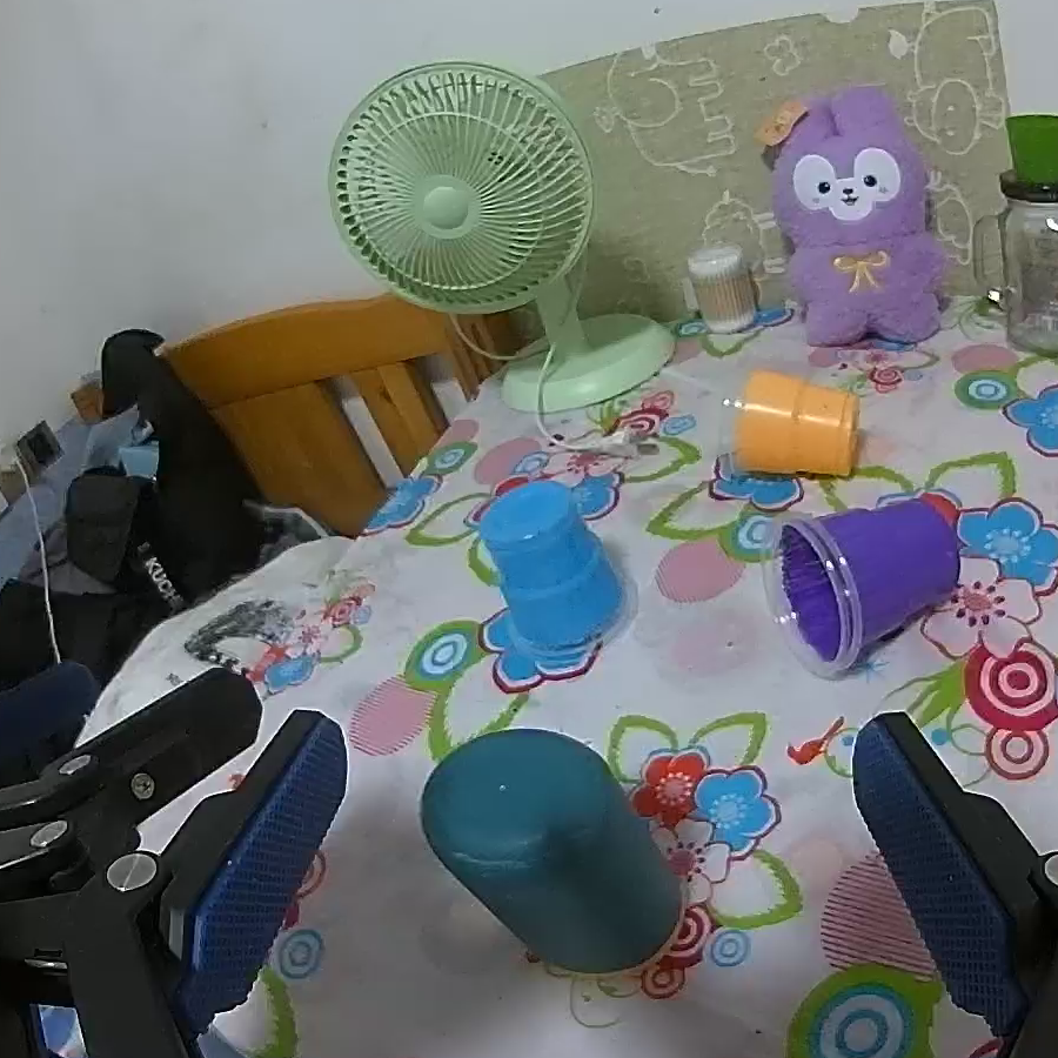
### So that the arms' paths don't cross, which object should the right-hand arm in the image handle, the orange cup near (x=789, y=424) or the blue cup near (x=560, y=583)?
The orange cup

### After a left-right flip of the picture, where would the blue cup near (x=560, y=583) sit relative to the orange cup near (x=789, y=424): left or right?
Right

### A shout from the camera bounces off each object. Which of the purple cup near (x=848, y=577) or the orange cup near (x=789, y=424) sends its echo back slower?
The orange cup

